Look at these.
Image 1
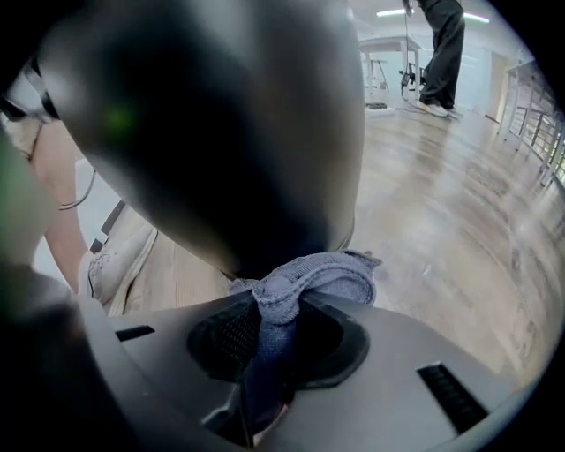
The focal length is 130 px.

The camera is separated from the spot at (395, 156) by 8.8 in.
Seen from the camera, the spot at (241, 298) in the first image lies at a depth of 3.3 in.
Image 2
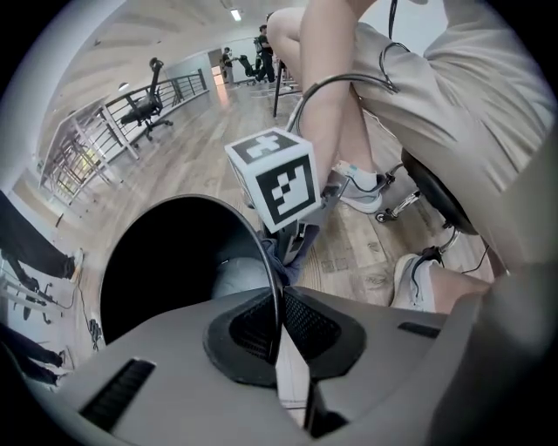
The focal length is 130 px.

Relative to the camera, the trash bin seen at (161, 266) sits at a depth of 5.9 in.
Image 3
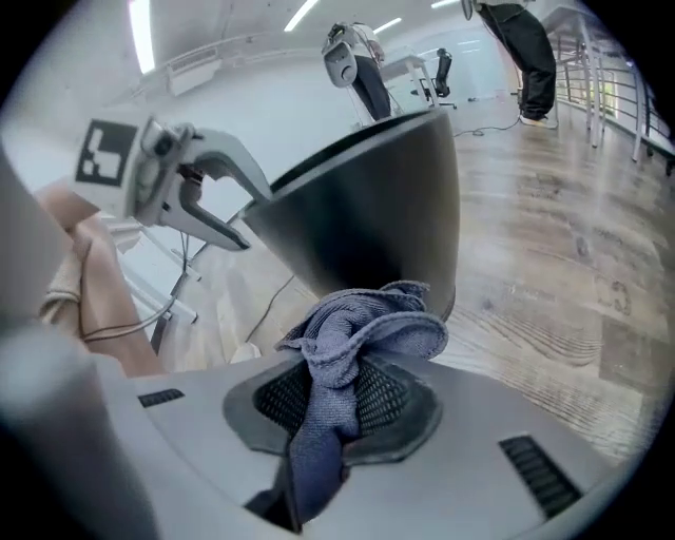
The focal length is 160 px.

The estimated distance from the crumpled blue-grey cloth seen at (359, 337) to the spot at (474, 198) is 19.7 in.
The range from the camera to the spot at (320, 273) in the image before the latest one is 12.2 in.
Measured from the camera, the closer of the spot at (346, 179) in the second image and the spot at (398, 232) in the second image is the spot at (346, 179) in the second image.
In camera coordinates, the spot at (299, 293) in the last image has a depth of 16.3 in.
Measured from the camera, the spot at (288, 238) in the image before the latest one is 6.8 in away.
